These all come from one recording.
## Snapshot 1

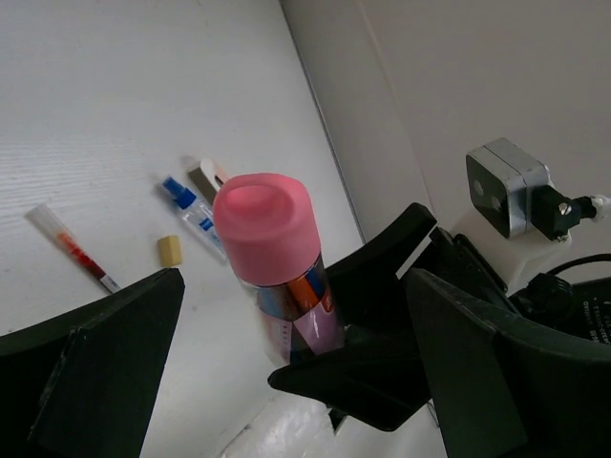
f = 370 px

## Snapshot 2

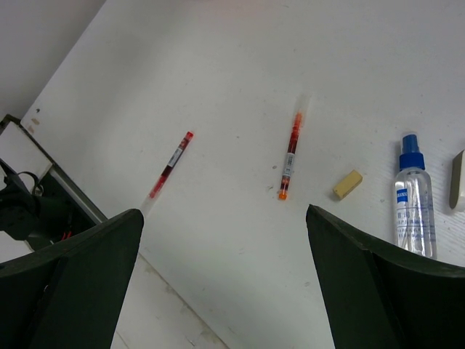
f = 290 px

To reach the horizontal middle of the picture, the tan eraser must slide left.
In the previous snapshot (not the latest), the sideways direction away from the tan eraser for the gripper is right.
